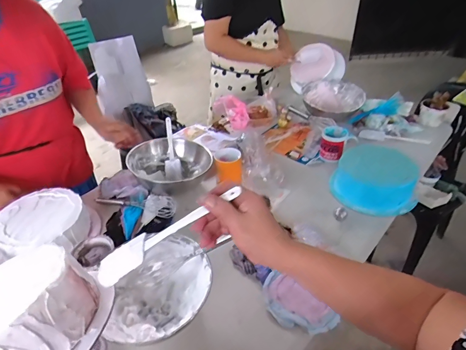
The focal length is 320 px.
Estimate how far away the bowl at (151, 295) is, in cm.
65.6
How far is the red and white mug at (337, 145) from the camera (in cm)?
105.4
